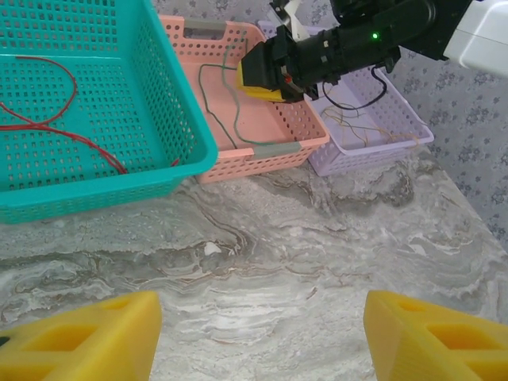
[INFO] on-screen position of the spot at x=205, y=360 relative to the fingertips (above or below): below
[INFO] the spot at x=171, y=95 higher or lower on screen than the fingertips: higher
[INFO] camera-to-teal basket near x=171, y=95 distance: 16.4 inches
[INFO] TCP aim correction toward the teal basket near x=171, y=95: 4.8 inches to the left / 0.3 inches up
